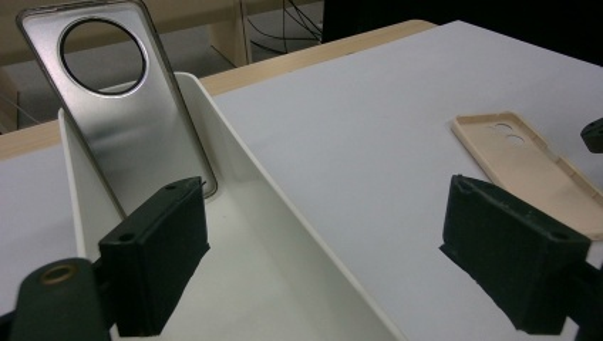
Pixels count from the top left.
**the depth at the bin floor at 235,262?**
roughly 233 millimeters

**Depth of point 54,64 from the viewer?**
roughly 203 millimeters

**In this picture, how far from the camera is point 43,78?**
roughly 1826 millimeters

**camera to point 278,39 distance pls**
roughly 2136 millimeters

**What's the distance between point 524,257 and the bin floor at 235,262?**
roughly 199 millimeters

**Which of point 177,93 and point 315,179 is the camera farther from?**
point 315,179

